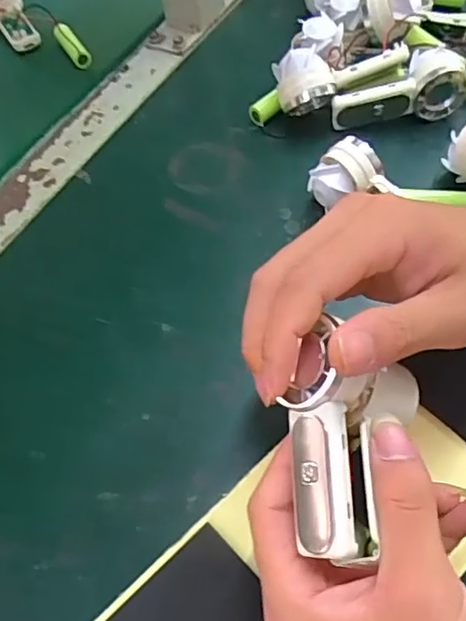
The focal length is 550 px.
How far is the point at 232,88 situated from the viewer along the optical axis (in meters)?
0.445

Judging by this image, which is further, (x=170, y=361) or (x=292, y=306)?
(x=170, y=361)

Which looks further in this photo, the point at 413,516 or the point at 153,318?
the point at 153,318

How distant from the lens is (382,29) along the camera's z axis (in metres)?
0.408

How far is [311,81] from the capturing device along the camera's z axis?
0.384 m

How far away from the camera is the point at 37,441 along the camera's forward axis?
30.8cm

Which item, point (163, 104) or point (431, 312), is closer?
point (431, 312)

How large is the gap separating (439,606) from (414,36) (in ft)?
1.256

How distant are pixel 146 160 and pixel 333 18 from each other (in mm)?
173

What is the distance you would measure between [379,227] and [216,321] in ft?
0.485

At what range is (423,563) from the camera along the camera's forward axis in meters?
0.178

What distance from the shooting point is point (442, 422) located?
28.8 centimetres

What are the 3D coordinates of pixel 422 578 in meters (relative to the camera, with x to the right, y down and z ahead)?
(0.064, 0.090, 0.175)

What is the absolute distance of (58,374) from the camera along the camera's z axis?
1.077ft

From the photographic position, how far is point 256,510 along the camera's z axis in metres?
0.215

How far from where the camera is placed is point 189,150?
16.26 inches

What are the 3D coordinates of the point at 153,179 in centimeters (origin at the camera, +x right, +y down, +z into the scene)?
(-5.6, -9.1, 40.1)

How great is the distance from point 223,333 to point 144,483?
9.9cm

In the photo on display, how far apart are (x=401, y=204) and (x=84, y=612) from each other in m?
0.237

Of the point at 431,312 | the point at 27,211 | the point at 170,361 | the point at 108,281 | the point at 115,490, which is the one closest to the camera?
the point at 431,312

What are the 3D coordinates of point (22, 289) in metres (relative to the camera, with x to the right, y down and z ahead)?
(-0.135, -0.012, 0.360)

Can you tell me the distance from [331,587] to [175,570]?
0.098 m

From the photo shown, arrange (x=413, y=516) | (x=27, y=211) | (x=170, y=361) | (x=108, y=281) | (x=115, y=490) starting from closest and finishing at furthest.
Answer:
(x=413, y=516), (x=115, y=490), (x=170, y=361), (x=108, y=281), (x=27, y=211)
